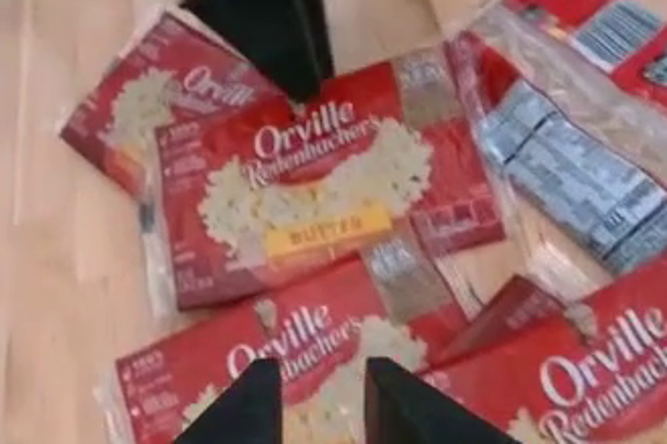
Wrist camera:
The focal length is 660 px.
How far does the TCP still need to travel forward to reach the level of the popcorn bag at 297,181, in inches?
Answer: Around 9 inches to go.
